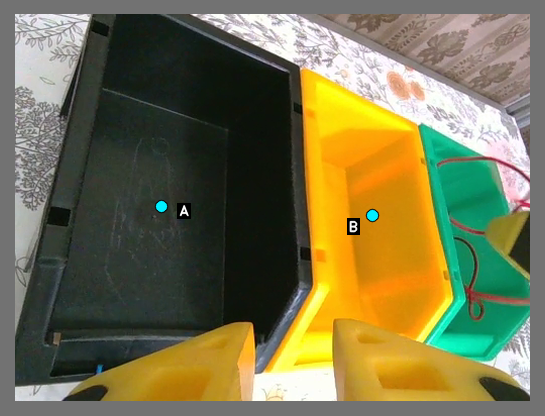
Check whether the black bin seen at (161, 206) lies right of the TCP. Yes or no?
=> No.
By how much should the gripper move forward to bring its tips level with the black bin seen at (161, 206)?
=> 14.7 centimeters.
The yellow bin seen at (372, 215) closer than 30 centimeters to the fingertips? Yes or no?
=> Yes.
